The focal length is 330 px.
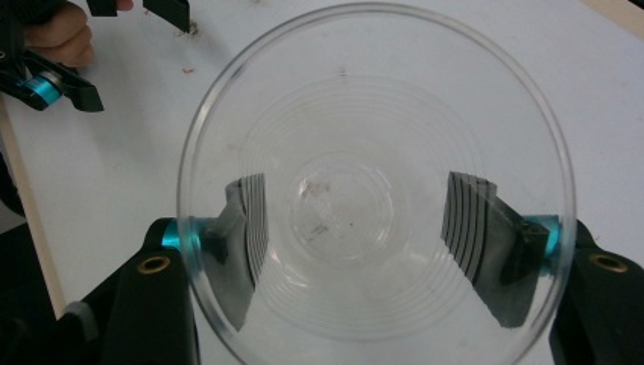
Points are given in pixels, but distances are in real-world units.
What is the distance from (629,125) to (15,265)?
616mm

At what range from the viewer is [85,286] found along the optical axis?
8.43 inches

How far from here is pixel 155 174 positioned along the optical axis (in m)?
0.250

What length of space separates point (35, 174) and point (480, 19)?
1.334ft

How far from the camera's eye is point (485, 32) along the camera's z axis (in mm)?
308

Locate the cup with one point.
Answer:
[342,137]

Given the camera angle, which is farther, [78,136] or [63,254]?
[78,136]

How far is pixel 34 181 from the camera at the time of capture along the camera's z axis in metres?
0.248

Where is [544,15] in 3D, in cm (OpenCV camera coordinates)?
(21.5, -16.0, 31.5)

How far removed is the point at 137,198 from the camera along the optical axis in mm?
241

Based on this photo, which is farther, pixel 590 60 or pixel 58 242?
pixel 590 60

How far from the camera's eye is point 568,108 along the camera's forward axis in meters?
0.268

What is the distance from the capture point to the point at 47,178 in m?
0.249

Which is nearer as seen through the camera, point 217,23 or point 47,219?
point 47,219

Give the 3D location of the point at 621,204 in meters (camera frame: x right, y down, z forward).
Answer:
(0.212, 0.016, 0.232)

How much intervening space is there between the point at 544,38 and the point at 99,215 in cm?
40.3

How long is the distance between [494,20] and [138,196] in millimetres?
350

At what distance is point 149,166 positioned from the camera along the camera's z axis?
25.3 centimetres
